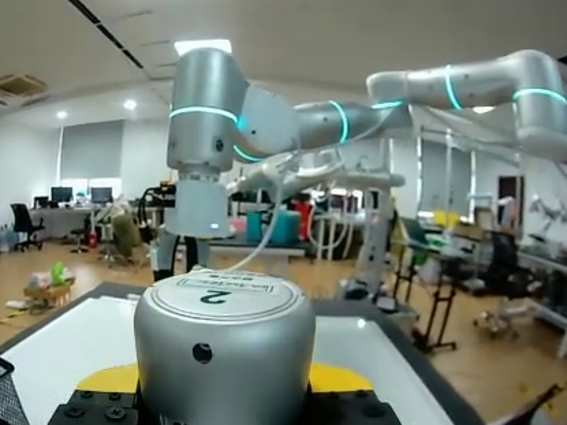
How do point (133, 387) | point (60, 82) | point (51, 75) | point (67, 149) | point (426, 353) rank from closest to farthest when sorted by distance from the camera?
point (133, 387)
point (426, 353)
point (51, 75)
point (60, 82)
point (67, 149)

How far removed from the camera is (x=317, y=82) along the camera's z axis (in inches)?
149.46

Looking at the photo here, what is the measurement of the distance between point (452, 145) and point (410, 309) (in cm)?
364.7

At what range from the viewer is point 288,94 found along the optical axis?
4068 millimetres

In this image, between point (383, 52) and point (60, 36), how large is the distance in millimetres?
3322

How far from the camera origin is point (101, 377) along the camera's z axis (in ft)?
0.231

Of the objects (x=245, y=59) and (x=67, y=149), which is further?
(x=67, y=149)

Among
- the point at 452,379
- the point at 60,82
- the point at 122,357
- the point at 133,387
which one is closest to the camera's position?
the point at 133,387

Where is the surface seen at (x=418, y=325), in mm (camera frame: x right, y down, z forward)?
(1228, 938, 2209)

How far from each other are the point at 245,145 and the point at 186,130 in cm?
10.3

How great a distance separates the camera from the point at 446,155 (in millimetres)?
4559

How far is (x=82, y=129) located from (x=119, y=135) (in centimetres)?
82.7

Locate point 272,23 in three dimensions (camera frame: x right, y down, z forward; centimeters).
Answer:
(-1.6, -180.4, 234.6)

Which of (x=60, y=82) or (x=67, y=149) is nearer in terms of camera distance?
(x=60, y=82)

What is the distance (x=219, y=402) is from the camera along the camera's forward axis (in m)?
0.058

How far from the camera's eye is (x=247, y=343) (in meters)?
0.061

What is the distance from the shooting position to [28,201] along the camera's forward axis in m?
3.794

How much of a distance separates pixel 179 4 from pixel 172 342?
269.3cm

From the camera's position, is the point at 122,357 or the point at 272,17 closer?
the point at 122,357

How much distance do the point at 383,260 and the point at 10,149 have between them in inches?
225.63

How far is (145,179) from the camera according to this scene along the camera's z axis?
472.0cm

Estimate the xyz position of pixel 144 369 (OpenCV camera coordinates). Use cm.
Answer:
(-3.7, 4.3, 6.4)

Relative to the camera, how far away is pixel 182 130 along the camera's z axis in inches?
14.40
